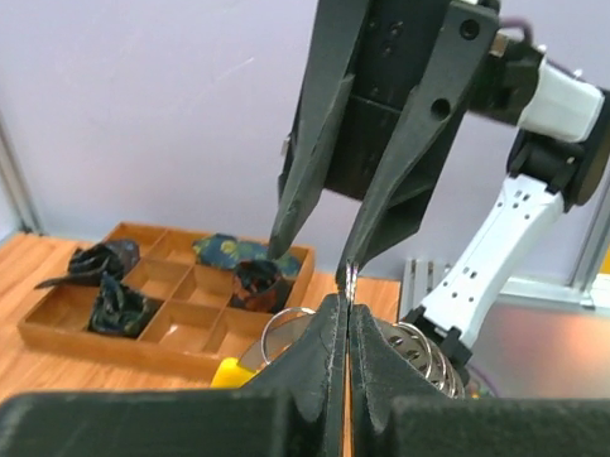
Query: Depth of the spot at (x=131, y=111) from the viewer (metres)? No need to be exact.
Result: 0.83 m
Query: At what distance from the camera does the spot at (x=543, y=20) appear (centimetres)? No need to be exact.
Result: 62 cm
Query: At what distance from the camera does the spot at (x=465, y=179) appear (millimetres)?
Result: 769 mm
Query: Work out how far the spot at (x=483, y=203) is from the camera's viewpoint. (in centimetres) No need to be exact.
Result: 78 cm
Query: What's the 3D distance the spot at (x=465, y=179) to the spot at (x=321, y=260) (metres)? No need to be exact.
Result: 0.29 m
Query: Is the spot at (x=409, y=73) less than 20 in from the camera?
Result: yes
